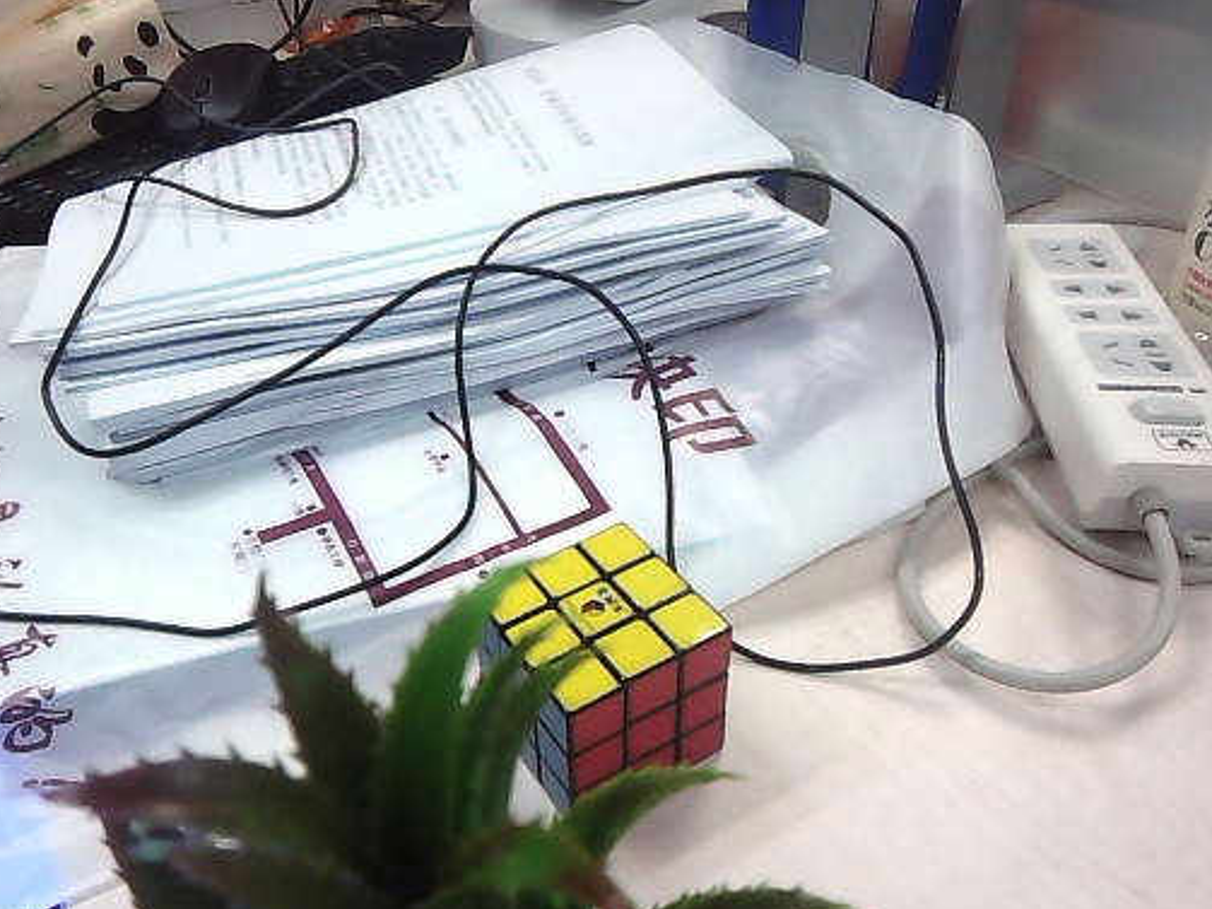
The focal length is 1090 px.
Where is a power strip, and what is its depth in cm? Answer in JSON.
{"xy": [1136, 413], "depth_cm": 39.6}
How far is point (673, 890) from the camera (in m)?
0.32
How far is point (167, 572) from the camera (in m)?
0.40
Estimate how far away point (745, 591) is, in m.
0.39
